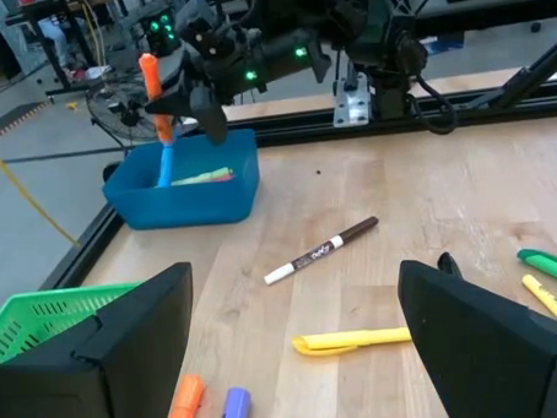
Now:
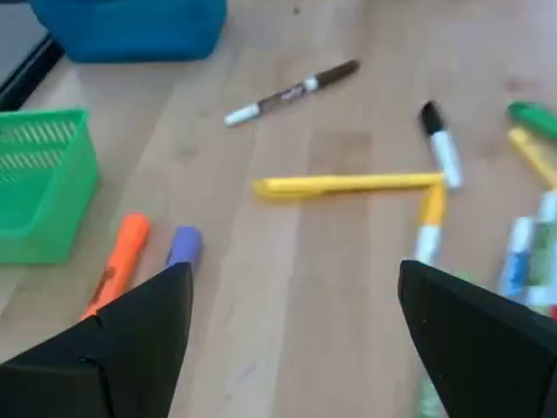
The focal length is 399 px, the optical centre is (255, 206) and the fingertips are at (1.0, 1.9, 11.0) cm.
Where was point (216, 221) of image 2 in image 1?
[262, 380]
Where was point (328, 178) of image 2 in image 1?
[360, 333]
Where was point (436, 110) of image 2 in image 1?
[450, 261]
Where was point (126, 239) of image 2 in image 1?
[183, 401]
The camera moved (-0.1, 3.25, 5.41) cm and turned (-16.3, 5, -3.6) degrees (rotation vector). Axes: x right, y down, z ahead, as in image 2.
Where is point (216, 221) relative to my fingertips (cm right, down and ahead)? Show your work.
Match in image 1: (262, 380)
Lens distortion: small
Corrected for the turn = (262, 380) rotated by (16.3, -5, 3.6) degrees = (221, 256)
Disparity in y = 256 - 221 = 35 px
Pixels from centre = 256 - 206 = 50 px
Depth = (focal length * move down - pixels from centre * move ahead) / disparity = (399 * 3.25 - 50 * 5.41) / 35 = (1296.75 - 270.5) / 35 = 1026.25 / 35 = 29.3 cm
Right of the camera = (x - centre x) * depth / focal length = (216 - 255) * 29.3 / 399 = -2.9 cm
Down from the camera = (y - centre y) * depth / focal length = (221 - 206) * 29.3 / 399 = 1.1 cm
Offset = (right, down, depth) - fingertips = (-2.9, 1.1, 29.3) - (1.0, 1.9, 11.0) = (-3.9, -0.8, 18.3) cm
Is that point where the fingertips would close? no
